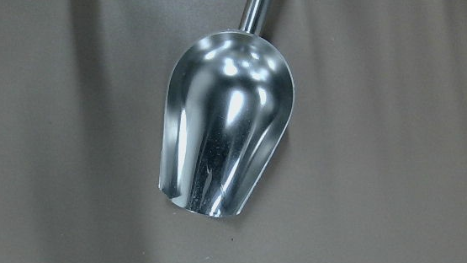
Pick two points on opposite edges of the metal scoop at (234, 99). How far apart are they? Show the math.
Physical size ≈ 9.5 cm
Edges: (168, 87), (291, 110)
Size in pixels = sqrt((291 - 168)^2 + (110 - 87)^2) = 125 px
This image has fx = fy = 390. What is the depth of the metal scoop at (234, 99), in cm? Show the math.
Distance from the camera = focal length * physical size / size in pixels = 390 * 9.5 / 125 = 29.6 cm
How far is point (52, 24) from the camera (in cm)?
33.1
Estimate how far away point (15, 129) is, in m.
0.332
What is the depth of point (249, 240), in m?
0.338
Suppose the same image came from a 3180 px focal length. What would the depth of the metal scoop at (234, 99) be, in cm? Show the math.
Distance from the camera = focal length * physical size / size in pixels = 3180 * 9.5 / 125 = 241.7 cm
